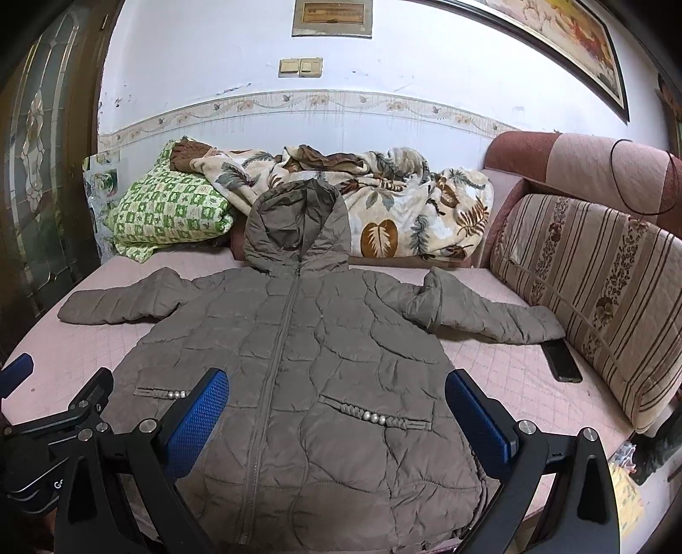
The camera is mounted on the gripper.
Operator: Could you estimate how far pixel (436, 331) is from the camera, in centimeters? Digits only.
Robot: 48.3
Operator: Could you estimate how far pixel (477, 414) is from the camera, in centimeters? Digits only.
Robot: 7.6
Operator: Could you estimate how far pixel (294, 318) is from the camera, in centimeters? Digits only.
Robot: 47.4
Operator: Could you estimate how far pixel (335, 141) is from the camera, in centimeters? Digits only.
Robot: 90.1
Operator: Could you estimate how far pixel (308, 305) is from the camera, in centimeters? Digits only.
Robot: 51.3
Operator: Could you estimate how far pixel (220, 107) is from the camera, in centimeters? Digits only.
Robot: 80.1
